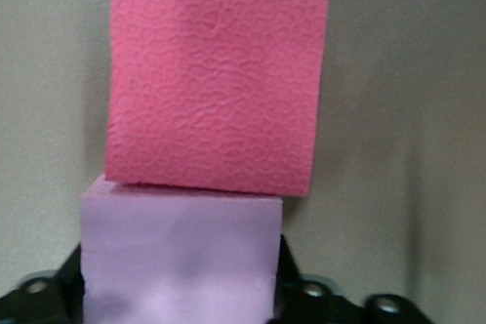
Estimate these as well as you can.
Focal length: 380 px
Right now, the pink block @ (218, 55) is 0.100 m from the gripper tips.
